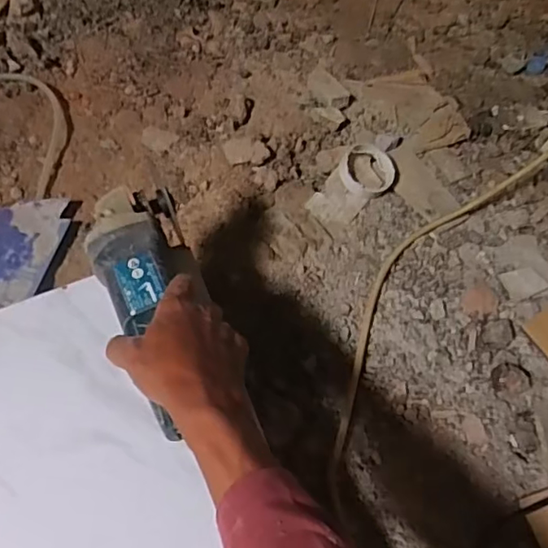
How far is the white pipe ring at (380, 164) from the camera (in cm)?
78.3
